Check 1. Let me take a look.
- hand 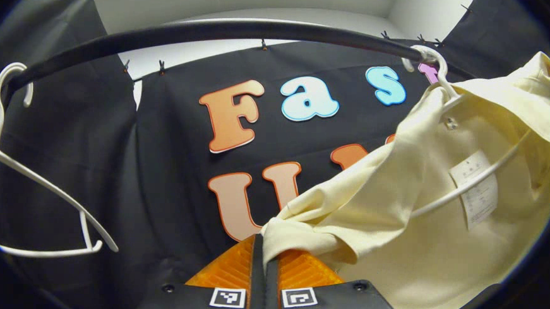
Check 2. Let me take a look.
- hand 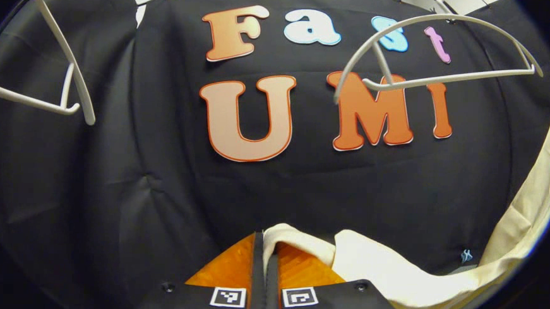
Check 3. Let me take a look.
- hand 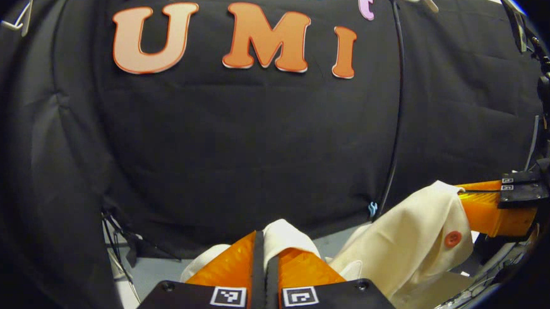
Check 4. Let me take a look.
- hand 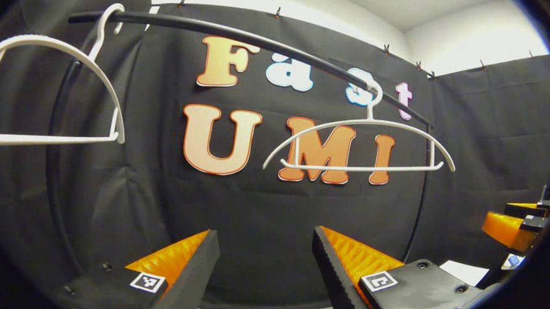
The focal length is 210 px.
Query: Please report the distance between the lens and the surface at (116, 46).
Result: 512 mm
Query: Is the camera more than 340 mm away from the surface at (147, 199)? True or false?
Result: true
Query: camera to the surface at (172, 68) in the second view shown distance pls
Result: 667 mm
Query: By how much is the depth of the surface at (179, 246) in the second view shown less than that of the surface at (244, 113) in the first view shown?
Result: 186 mm
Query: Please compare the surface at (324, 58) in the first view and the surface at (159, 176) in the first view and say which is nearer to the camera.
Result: the surface at (159, 176) in the first view
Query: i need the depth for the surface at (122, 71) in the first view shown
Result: 699 mm
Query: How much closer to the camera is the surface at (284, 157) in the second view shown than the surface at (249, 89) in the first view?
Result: 128 mm
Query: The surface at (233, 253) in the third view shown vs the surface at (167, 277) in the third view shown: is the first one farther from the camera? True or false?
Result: false
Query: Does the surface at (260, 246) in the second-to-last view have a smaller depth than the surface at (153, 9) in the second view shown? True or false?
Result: true
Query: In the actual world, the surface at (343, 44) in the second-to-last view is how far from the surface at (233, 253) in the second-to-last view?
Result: 955 mm
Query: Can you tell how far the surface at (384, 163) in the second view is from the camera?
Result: 702 mm
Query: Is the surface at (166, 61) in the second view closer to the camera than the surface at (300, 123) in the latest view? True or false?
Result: true
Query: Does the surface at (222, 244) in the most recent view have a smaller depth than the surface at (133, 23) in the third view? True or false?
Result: false
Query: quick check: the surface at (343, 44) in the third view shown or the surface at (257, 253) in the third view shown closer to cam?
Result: the surface at (257, 253) in the third view shown
